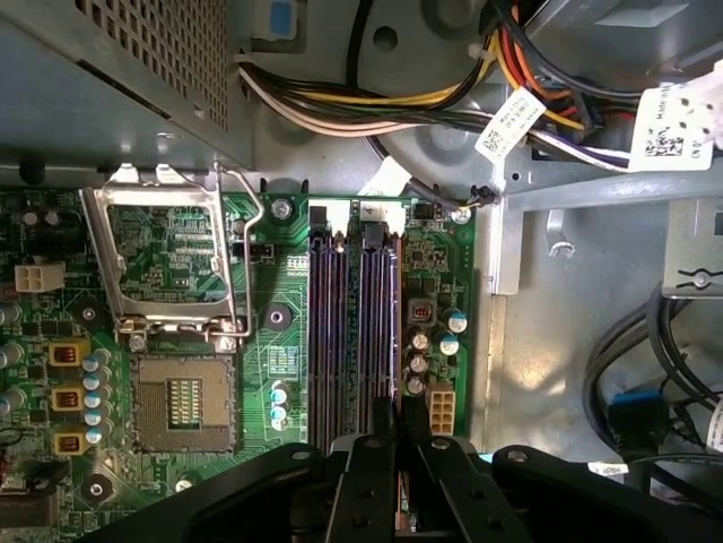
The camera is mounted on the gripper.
Can the hand, opened 69 millimetres, get around the open processor socket near column 181, row 397?
yes

Can you tell how far the ram near column 394, row 327 is from the camera (mm)? No need to be exact.
175 millimetres

Looking at this photo, what's the depth of the green motherboard near column 281, row 339 (mm)? No need to be exact.
183 millimetres

Could you tell me how far apart the ram near column 394, row 327 and the green motherboard near column 281, row 339 really are (mm)? No need to be exact.
47 millimetres

